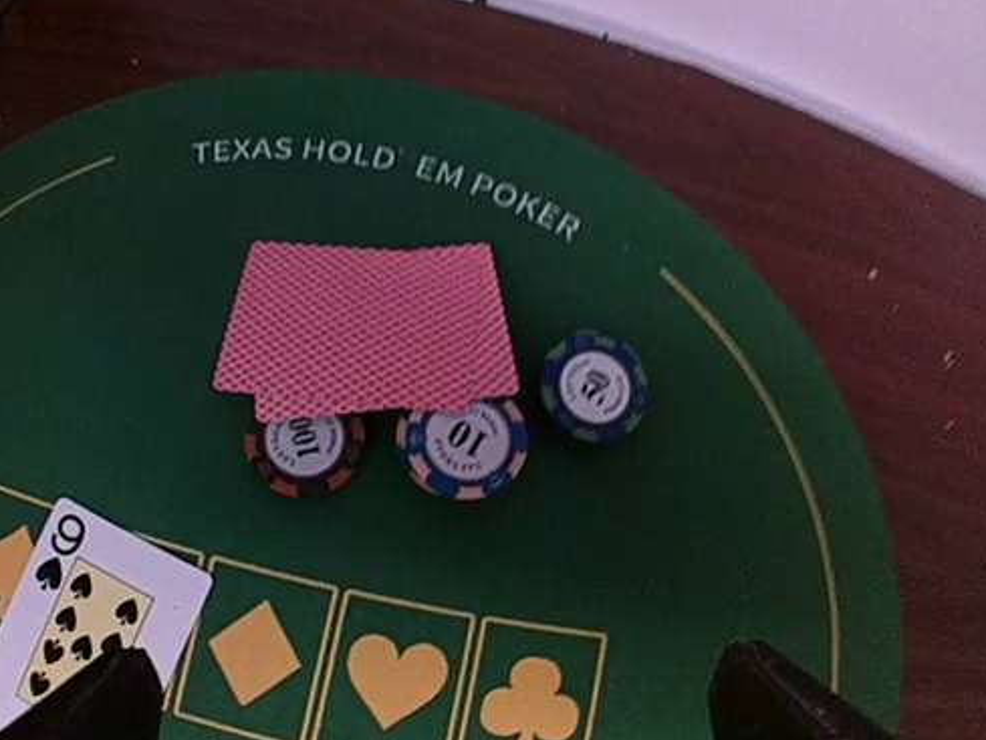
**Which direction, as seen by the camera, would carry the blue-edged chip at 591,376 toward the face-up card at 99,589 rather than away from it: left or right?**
left

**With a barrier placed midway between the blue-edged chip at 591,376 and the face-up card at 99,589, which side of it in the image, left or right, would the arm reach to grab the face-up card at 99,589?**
left

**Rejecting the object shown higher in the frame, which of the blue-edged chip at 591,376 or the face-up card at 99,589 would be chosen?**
the face-up card

